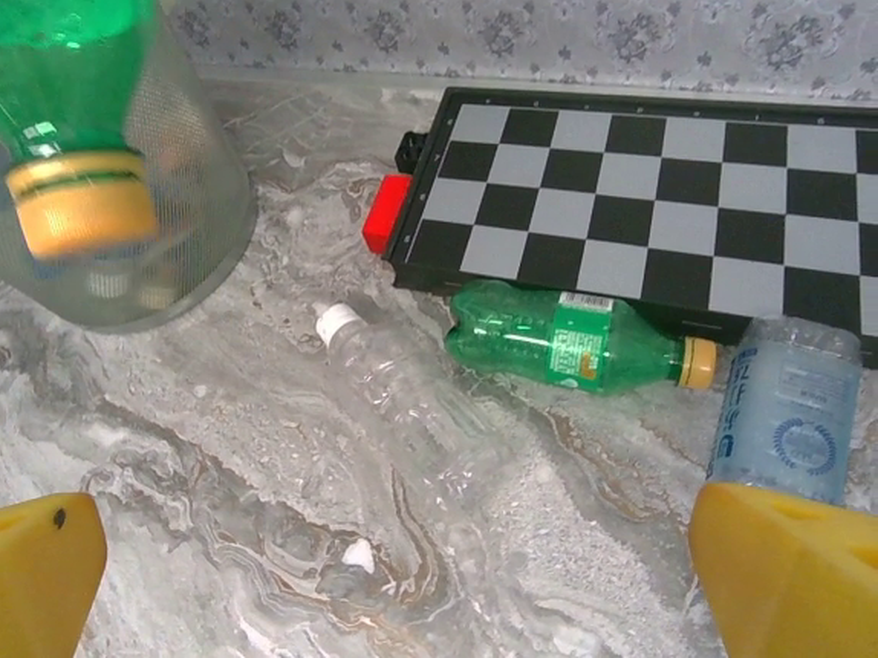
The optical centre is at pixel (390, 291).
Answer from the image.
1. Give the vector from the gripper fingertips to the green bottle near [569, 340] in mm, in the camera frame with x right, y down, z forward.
(105, -6, 261)
